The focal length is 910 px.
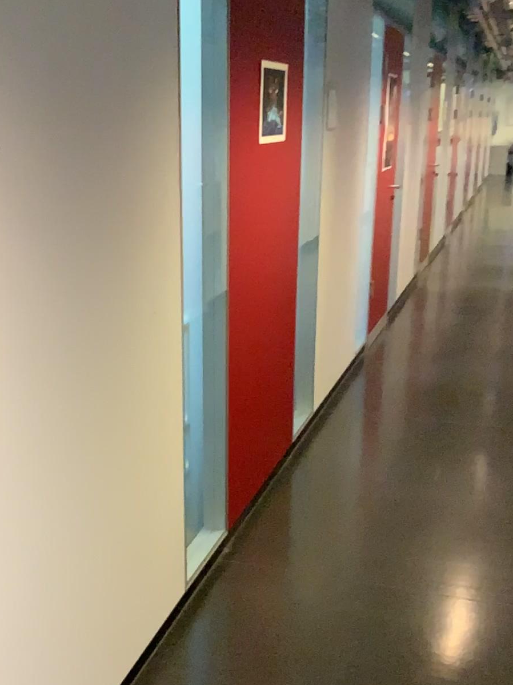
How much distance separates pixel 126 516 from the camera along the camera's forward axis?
2424mm

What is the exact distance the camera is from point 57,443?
6.50 feet

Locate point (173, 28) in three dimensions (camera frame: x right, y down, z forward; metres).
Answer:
(-0.23, -0.87, 2.60)

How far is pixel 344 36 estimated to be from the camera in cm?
505

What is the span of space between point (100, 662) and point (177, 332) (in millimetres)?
1079

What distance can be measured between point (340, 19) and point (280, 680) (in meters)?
3.63

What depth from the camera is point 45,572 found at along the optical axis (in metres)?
1.95

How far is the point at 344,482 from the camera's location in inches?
159

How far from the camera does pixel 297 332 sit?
4264mm

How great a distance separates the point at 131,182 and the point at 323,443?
97.7 inches

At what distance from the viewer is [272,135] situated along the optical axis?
361 cm

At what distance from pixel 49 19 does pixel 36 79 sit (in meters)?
0.14

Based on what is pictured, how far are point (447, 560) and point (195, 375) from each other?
1160mm

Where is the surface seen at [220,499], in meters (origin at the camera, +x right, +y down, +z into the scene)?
(-0.13, 0.58, 3.36)

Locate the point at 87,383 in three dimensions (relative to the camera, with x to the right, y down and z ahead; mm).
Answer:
(-395, 97, 2115)

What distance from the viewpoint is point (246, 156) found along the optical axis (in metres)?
3.36

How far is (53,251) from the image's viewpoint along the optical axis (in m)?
1.91
